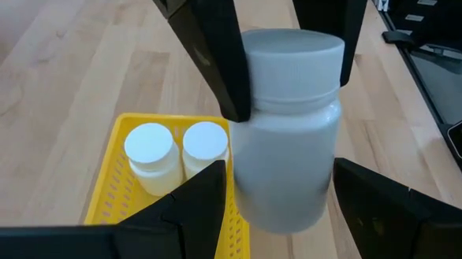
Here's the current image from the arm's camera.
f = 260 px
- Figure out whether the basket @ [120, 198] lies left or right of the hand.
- left
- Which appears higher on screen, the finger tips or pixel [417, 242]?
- the finger tips
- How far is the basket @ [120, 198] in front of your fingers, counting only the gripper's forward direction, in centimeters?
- 8.2 cm
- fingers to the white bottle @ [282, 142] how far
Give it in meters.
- 0.035 m
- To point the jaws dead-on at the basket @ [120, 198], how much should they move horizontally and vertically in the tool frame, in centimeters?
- left 12.4 cm, then down 7.9 cm
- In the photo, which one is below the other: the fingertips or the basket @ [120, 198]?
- the basket @ [120, 198]
